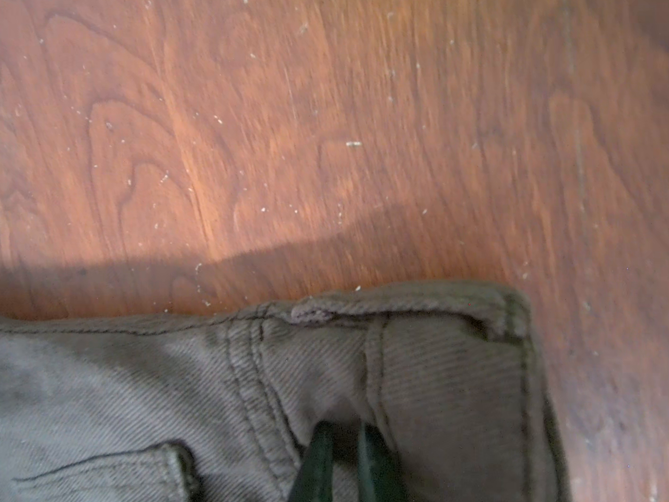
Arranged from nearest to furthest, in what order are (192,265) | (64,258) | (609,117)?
(609,117) < (192,265) < (64,258)

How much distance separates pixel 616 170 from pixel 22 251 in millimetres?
235

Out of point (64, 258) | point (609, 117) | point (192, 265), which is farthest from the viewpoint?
point (64, 258)

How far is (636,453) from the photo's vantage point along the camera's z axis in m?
0.08

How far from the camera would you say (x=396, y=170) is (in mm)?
96

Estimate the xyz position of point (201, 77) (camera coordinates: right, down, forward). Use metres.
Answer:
(-0.046, -0.057, 0.116)

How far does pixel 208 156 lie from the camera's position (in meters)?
0.12

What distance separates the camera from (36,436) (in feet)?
0.48

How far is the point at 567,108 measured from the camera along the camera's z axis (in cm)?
7.9

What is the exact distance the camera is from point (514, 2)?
0.08 meters

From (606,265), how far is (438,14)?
0.252 feet

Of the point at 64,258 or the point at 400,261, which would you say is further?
the point at 64,258

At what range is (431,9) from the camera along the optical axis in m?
0.09

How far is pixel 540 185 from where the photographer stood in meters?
0.08

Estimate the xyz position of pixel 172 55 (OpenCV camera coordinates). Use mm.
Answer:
(-58, -66, 119)

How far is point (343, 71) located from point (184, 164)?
6.7cm

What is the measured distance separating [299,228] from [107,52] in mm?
102

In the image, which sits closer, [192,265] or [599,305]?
[599,305]

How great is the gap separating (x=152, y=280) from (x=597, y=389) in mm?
154

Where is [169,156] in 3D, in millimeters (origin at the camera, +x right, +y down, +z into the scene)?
(-62, -33, 124)

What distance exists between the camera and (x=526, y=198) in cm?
8.5

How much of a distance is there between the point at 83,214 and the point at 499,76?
16.6 centimetres
